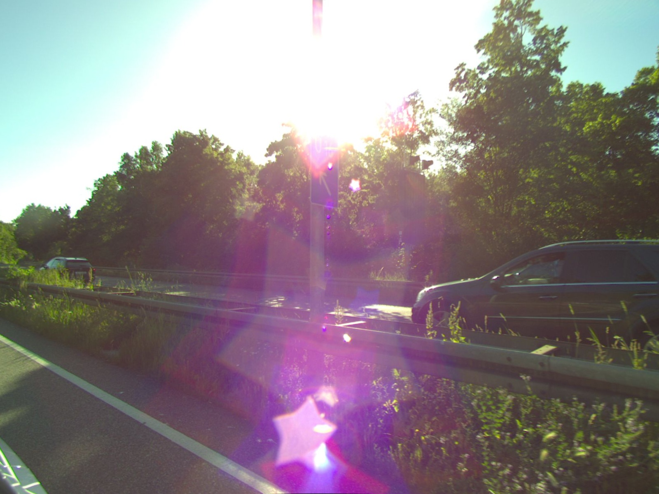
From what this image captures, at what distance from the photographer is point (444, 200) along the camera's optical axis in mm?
17403

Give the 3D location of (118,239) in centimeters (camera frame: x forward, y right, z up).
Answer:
(5938, -3071, 104)

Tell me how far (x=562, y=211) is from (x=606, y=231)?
1188 cm

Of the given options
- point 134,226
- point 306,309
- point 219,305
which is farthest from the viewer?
point 134,226

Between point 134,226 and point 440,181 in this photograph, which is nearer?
point 440,181

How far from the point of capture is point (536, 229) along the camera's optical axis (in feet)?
51.3

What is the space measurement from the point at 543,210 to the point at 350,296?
8.07 meters

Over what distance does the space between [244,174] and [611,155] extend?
2692cm

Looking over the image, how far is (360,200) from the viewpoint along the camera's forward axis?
23.5m

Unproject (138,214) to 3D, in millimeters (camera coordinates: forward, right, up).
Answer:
(57027, -26761, 4437)

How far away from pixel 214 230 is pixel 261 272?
8191 millimetres

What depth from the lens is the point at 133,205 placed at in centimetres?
5783

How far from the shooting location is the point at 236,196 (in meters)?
35.2

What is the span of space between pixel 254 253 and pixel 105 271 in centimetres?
832

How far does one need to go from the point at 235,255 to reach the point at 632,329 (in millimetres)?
23013

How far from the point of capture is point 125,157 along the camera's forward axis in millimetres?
78853

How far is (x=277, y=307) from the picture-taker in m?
13.1

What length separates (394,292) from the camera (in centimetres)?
1591

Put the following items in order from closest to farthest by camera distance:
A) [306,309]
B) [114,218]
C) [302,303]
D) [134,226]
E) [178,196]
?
[306,309] → [302,303] → [178,196] → [114,218] → [134,226]

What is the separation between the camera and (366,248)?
22148 millimetres

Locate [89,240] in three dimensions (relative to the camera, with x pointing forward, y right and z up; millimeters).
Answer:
(69834, -41137, 1070)

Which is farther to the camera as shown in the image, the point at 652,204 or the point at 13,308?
the point at 652,204

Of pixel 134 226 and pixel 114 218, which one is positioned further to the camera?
pixel 134 226
